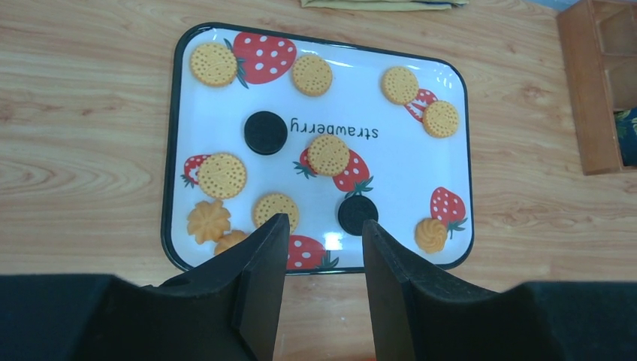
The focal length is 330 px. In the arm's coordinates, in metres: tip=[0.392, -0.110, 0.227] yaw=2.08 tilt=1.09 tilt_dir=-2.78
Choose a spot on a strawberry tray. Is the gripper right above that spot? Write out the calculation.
Strawberry tray: pixel (406, 173)
Where the gripper would land: (271, 237)
Error right in the image ≈ 0.160 m
Error up in the image ≈ 0.081 m
Image right, in the arm's axes = (cos(yaw), sin(yaw)) = (cos(2.08), sin(2.08)) = (-0.487, 0.873)
Image up, in the arm's axes = (-sin(yaw), cos(yaw)) = (-0.873, -0.487)
Move = error right × image right + error up × image up = 0.160 × (-0.487, 0.873) + 0.081 × (-0.873, -0.487) = (-0.149, 0.100) m
Goal = tip + move = (0.392, -0.110) + (-0.149, 0.100) = (0.243, -0.010) m
Length of the move = √((-0.149)² + 0.100²) = 0.179 m
Lined up (within 0.02 m)? 0.179 ≥ 0.02, so no
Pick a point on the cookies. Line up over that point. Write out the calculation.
Cookies: pixel (328, 154)
Where the gripper would land: (271, 237)
Error right in the image ≈ 0.058 m
Error up in the image ≈ 0.094 m
Image right, in the arm's axes = (cos(yaw), sin(yaw)) = (cos(2.08), sin(2.08)) = (-0.487, 0.873)
Image up, in the arm's axes = (-sin(yaw), cos(yaw)) = (-0.873, -0.487)
Move = error right × image right + error up × image up = 0.058 × (-0.487, 0.873) + 0.094 × (-0.873, -0.487) = (-0.110, 0.005) m
Goal = tip + move = (0.392, -0.110) + (-0.110, 0.005) = (0.282, -0.105) m
Length of the move = √((-0.110)² + 0.005²) = 0.110 m
Lined up to begin with (within 0.02 m)? 0.110 ≥ 0.02, so no
